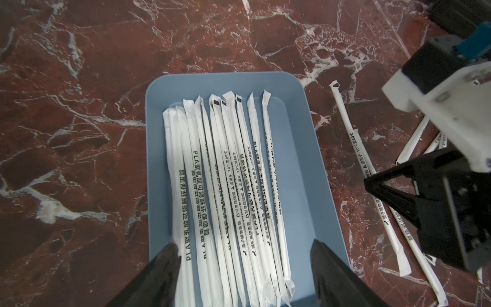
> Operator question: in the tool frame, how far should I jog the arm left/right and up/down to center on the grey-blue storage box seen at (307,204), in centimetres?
It's 8.0cm to the right and 6.6cm down in the gripper's frame.
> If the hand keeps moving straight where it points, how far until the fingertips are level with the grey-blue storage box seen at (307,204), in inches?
Approx. 4.2in.
